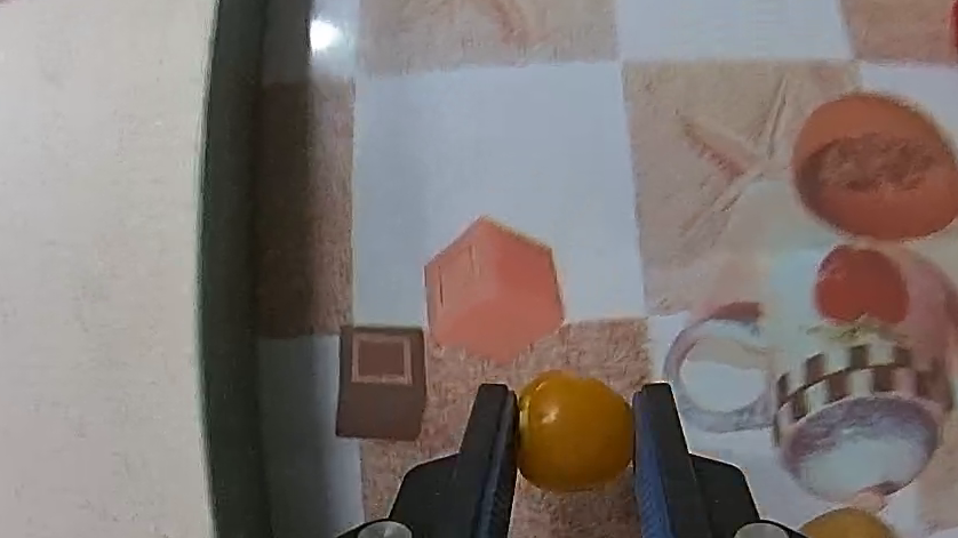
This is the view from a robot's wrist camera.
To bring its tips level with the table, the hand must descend 0.9 inches.
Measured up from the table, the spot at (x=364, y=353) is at 0.0 inches.
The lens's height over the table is 6.2 inches.
